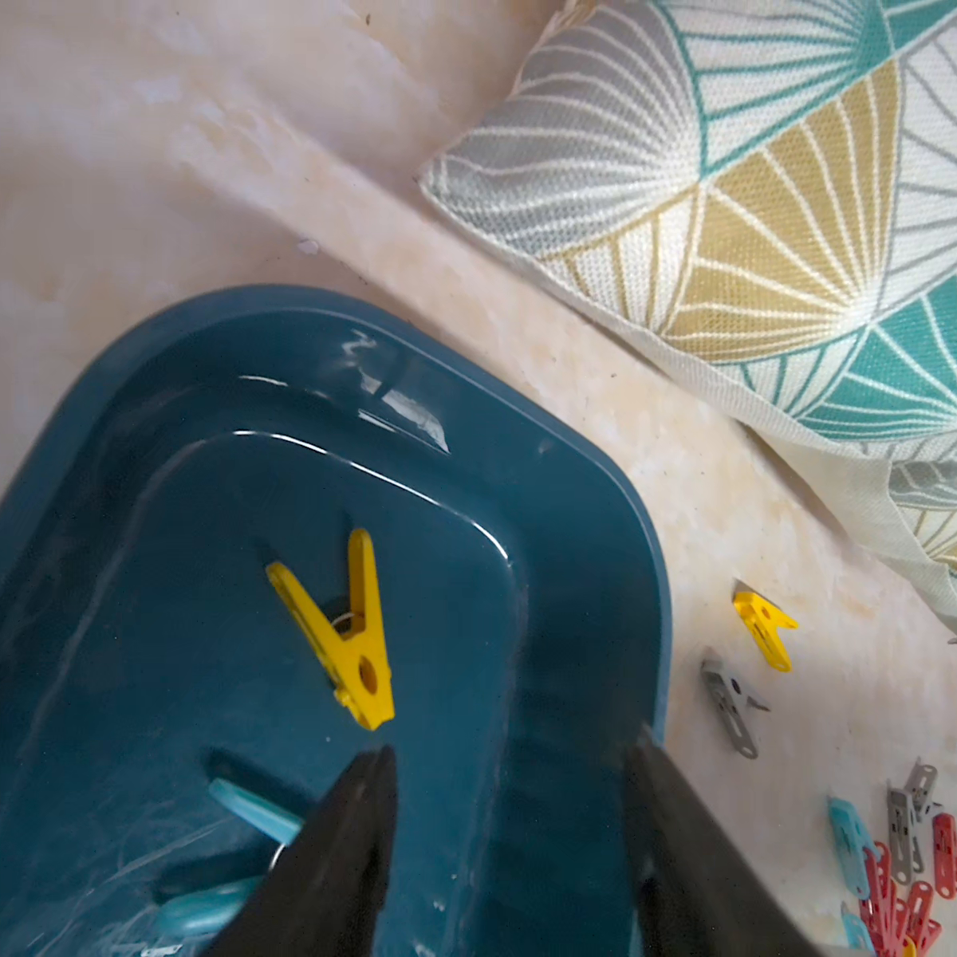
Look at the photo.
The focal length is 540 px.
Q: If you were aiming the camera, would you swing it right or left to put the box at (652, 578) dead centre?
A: right
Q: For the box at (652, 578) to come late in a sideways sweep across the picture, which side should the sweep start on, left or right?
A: left
